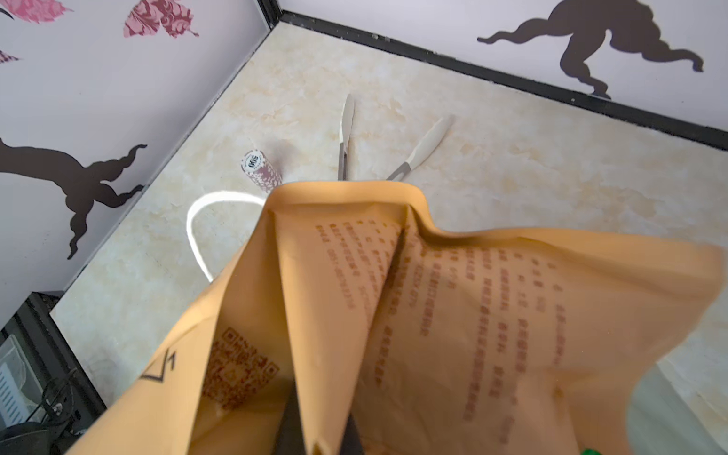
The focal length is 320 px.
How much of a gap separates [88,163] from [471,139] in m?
0.657

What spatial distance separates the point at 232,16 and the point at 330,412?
0.759m

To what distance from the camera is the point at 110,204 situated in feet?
1.867

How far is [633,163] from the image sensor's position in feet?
1.458

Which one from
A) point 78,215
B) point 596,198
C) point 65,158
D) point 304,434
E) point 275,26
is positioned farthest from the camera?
point 275,26

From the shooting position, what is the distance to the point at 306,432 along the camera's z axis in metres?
0.068

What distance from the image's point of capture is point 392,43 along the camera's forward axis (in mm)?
583

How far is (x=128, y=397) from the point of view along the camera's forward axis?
0.087 meters

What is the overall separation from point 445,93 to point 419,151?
126 mm

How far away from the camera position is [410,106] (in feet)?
1.710

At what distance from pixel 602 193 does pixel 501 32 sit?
256 millimetres

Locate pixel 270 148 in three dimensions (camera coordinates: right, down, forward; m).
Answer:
(-0.169, -0.133, 0.538)

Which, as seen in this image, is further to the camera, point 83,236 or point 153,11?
point 83,236

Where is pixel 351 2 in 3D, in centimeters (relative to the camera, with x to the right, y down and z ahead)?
(-2.5, -40.1, 56.9)

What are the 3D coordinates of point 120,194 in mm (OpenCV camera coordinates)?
(-500, -63, 576)

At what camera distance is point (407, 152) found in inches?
19.51

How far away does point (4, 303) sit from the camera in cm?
48.7

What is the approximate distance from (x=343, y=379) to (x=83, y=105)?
636mm

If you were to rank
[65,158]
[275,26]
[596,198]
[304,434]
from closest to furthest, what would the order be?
[304,434] < [596,198] < [65,158] < [275,26]

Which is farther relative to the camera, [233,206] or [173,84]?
[173,84]

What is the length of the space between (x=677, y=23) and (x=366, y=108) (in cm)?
37.4

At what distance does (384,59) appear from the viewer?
56.3 centimetres

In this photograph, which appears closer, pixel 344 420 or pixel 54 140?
pixel 344 420
